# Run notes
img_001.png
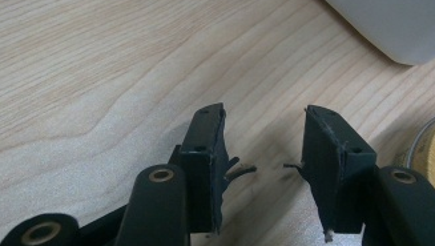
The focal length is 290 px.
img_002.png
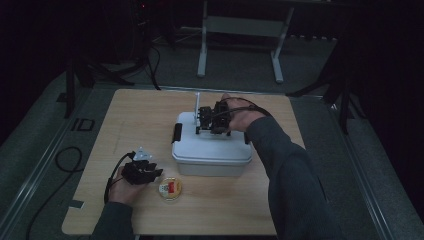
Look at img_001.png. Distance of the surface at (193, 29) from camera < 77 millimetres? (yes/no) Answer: No.
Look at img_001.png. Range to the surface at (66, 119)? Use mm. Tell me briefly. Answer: The estimated depth of the surface at (66, 119) from the camera is 115 millimetres.
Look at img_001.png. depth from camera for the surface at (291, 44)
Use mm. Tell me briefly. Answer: The surface at (291, 44) is at a depth of 132 millimetres.
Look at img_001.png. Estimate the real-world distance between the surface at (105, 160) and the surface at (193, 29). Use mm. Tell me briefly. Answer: The distance of the surface at (105, 160) from the surface at (193, 29) is about 69 millimetres.
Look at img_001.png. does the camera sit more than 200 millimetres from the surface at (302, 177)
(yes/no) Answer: No.
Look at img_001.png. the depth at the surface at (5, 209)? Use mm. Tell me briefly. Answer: Looking through the camera, the surface at (5, 209) is about 101 millimetres away.
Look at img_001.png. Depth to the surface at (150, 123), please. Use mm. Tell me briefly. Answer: The camera is separated from the surface at (150, 123) by 115 millimetres.
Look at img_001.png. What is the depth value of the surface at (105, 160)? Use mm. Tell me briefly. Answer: The z-distance from the camera to the surface at (105, 160) is 109 millimetres.
